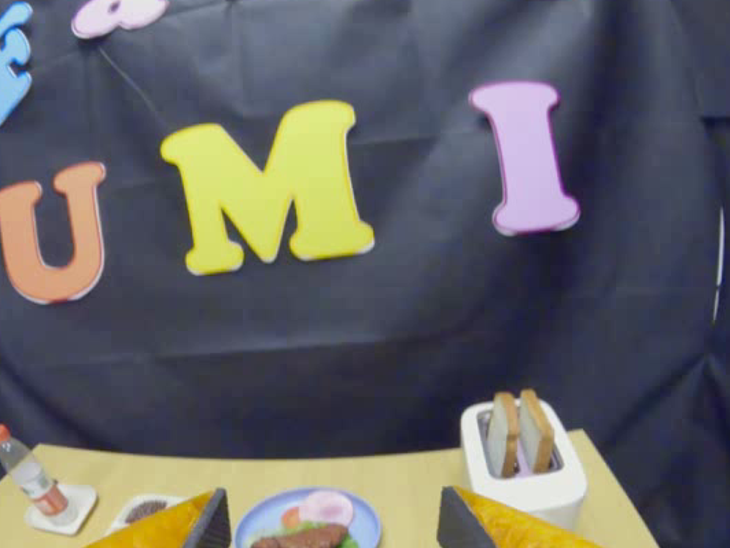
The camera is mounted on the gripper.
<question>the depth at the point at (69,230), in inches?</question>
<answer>Around 29.7in.</answer>
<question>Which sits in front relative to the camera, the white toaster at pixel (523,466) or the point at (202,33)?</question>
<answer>That's the white toaster at pixel (523,466).</answer>
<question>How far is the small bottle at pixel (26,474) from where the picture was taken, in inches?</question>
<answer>Around 17.7in.</answer>
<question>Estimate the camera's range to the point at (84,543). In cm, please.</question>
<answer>44.9cm.</answer>
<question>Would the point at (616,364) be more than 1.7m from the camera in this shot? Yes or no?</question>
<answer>No.</answer>
